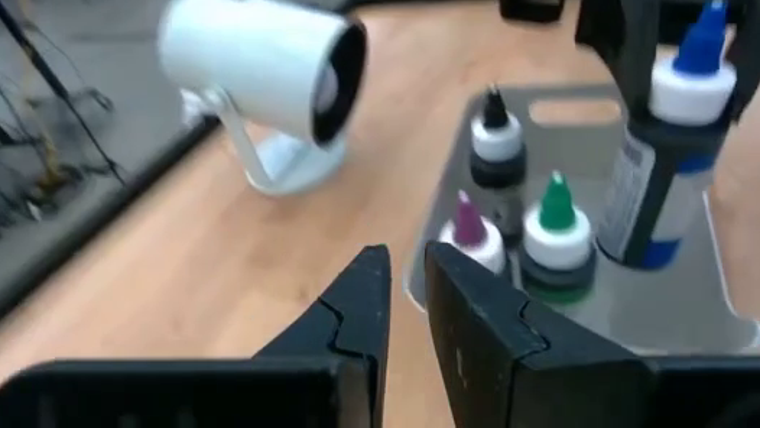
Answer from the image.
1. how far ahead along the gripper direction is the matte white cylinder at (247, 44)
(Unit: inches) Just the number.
10.7
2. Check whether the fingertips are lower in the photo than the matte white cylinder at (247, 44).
yes
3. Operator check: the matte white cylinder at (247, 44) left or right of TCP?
left
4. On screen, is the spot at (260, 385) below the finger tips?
yes
